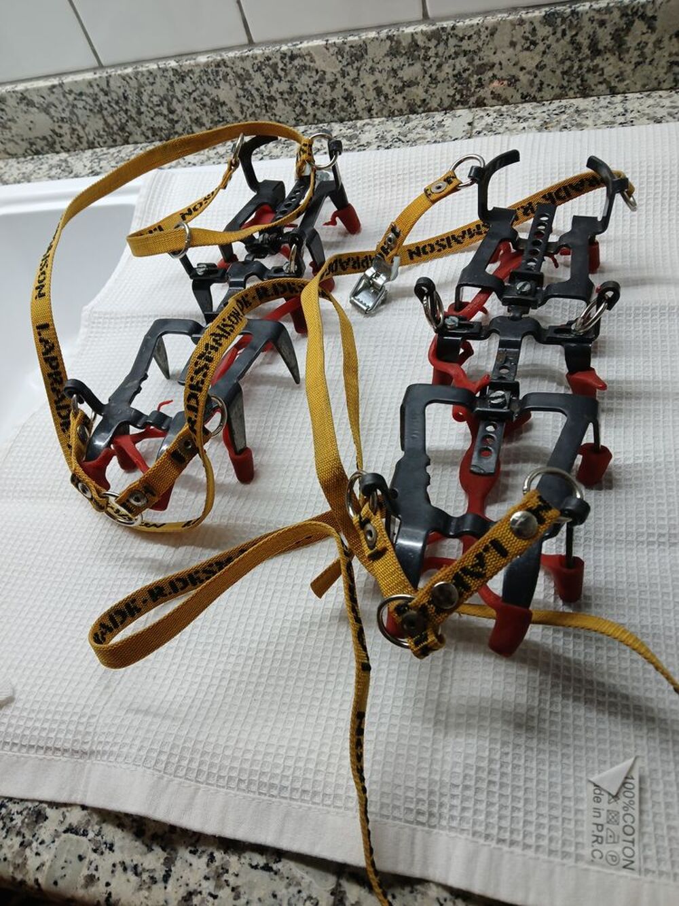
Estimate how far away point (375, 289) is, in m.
0.45
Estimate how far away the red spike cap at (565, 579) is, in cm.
30.7
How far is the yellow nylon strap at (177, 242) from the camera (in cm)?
42.7
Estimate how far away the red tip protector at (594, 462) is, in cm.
33.8
